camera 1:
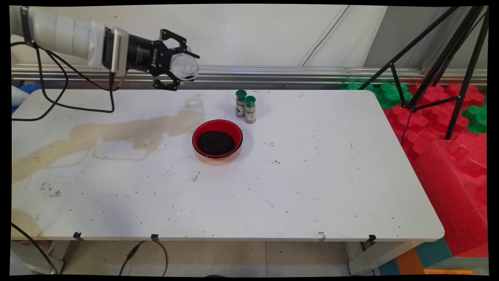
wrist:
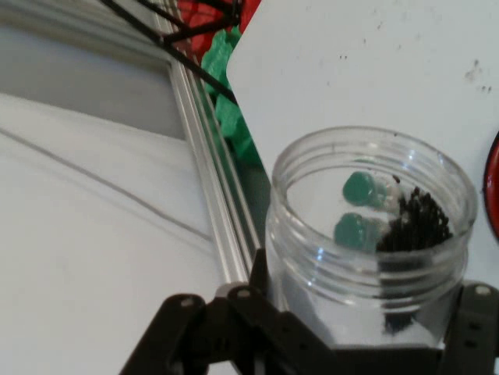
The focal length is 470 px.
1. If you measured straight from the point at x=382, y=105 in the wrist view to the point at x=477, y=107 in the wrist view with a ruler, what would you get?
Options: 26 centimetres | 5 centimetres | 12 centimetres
12 centimetres
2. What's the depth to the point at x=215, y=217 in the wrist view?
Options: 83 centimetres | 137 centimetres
83 centimetres
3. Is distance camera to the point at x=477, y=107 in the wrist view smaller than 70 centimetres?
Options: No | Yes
Yes
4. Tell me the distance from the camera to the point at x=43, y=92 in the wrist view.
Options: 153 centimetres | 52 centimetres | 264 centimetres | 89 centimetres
89 centimetres
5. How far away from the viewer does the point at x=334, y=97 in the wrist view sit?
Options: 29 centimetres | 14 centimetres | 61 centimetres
61 centimetres
